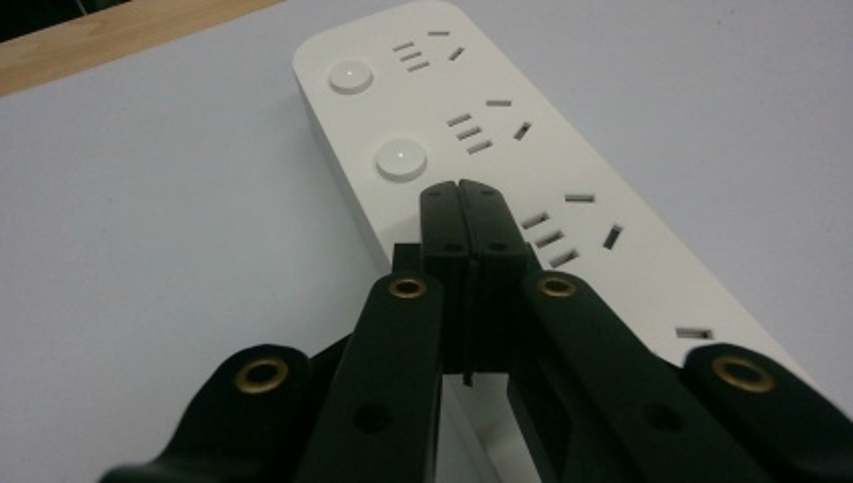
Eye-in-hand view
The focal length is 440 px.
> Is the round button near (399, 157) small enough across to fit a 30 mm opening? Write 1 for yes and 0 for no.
1
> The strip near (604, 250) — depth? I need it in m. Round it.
Depth: 0.11 m.
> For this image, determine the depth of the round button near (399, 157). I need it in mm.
It's about 127 mm away.
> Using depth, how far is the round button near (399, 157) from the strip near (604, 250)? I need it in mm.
approx 62 mm
